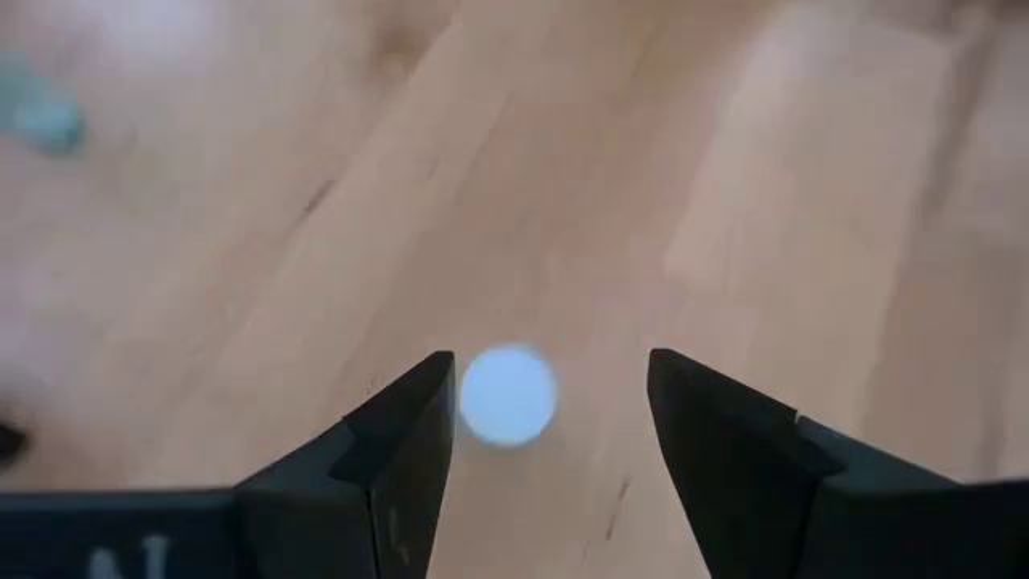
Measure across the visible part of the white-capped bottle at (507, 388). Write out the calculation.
True size ≈ 2.8 cm
Edge pixels: (507, 344), (507, 447)
Size in pixels = 447 − 344 = 103 px
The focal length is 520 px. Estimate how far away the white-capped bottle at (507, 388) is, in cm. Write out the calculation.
Distance from the camera = focal length × true size / size in pixels = 520 × 2.8 / 103 = 14.1 cm
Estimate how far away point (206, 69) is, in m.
0.25
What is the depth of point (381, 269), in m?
0.22
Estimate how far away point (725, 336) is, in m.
0.21
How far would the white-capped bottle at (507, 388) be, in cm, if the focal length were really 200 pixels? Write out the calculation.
Distance from the camera = focal length × true size / size in pixels = 200 × 2.8 / 103 = 5.4 cm
